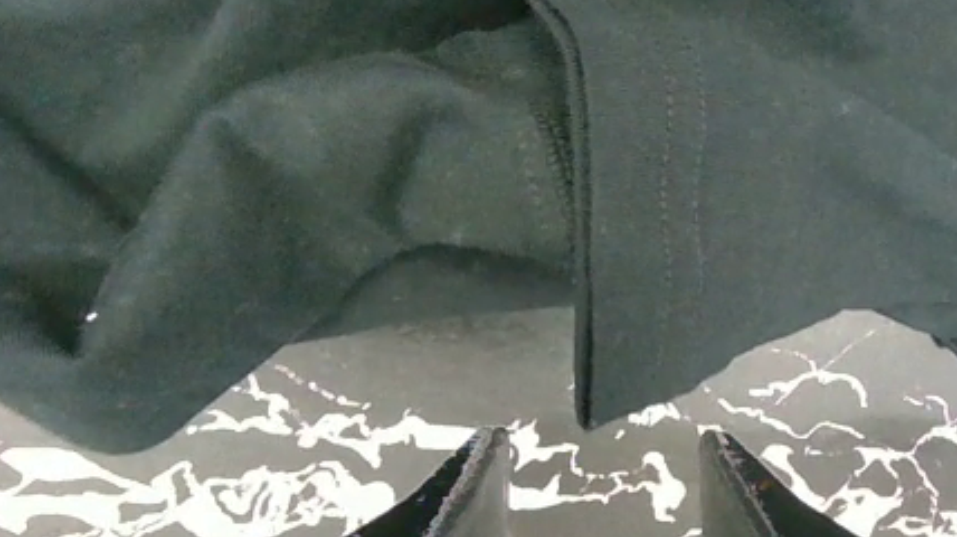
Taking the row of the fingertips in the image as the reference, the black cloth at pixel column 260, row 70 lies above it.
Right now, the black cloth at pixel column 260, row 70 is 8.5cm from the gripper tips.
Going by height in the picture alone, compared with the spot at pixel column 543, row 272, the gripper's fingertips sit lower.
